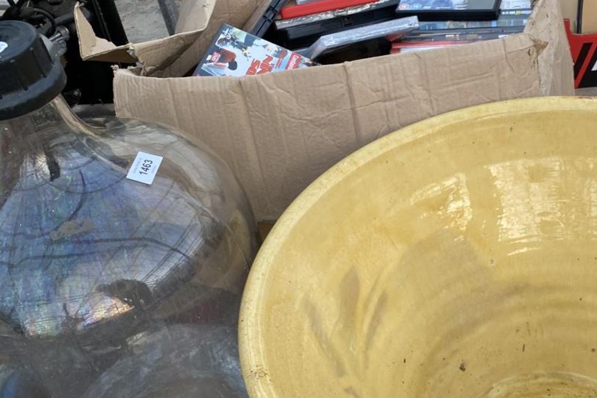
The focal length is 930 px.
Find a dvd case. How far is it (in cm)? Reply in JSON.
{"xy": [360, 36], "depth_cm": 99.0}
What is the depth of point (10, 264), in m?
0.82
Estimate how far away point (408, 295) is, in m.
0.88
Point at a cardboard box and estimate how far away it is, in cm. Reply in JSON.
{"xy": [330, 94], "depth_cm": 88.2}
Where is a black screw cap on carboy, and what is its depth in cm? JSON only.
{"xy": [2, 71], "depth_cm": 65.2}
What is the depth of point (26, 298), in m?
0.82
